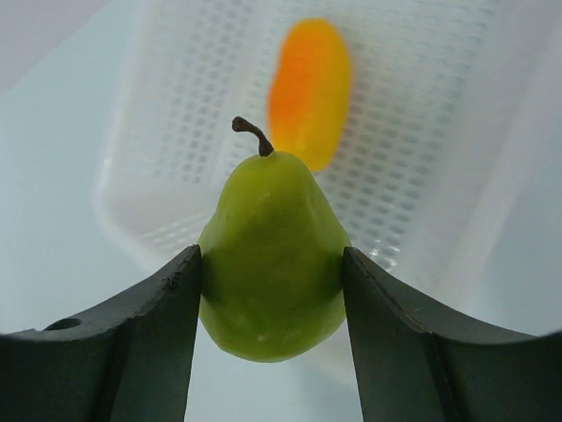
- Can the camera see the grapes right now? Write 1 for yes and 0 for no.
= 0
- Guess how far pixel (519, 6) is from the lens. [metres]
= 0.24
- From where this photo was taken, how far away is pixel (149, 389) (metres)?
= 0.08
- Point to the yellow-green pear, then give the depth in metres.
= (272, 253), 0.13 metres
